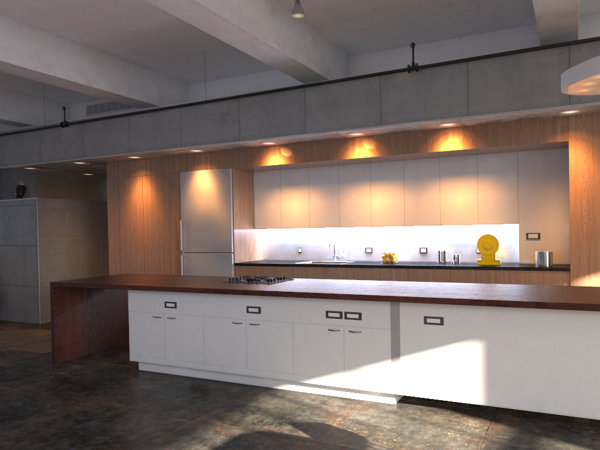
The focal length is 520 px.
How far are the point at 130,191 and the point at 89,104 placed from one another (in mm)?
2402

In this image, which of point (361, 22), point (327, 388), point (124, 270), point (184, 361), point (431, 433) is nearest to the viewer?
point (431, 433)

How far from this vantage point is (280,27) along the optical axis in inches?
222

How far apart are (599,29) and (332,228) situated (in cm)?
422

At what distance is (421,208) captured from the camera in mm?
6972

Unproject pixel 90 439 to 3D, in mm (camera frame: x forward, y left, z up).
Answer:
(3829, 1707, -1501)

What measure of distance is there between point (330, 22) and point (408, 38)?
1163mm

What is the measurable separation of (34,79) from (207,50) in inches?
86.1

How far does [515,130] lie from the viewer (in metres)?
5.93

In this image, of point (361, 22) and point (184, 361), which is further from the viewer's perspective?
point (361, 22)

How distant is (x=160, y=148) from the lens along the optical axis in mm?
7578

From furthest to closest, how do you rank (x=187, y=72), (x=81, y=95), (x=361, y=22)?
(x=81, y=95), (x=187, y=72), (x=361, y=22)

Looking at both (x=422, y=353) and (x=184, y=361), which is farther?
(x=184, y=361)

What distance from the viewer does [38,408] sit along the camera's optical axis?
4532 millimetres

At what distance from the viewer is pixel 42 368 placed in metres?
5.90

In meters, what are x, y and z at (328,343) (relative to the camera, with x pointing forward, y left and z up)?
(4.67, -0.06, -0.96)

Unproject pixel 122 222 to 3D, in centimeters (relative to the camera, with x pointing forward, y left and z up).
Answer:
(860, 331, 23)

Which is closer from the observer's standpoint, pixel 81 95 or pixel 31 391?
pixel 31 391

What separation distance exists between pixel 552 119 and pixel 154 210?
5883 mm

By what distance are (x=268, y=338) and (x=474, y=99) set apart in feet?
11.0

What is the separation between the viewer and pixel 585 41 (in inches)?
200

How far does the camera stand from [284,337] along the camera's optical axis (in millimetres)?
4864

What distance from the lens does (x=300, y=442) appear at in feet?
12.2
